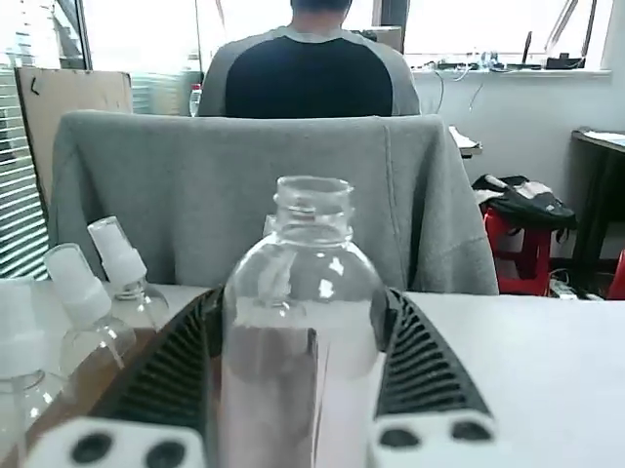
Input: how much farther is the spot at (x=72, y=91) compared to the bottle at (x=301, y=323)
[m]
Output: 0.78 meters
Input: Determine whether the spot at (x=556, y=271) is positioned at a distance of less than 1 meter from the camera. Reply YES or NO.
Output: NO
Input: Could you estimate how far the spot at (x=234, y=55) is from the camera (m)?
Output: 0.91 meters
Input: From the camera's point of view, is the spot at (x=479, y=28) or the spot at (x=44, y=166) farther away?
Output: The spot at (x=479, y=28)
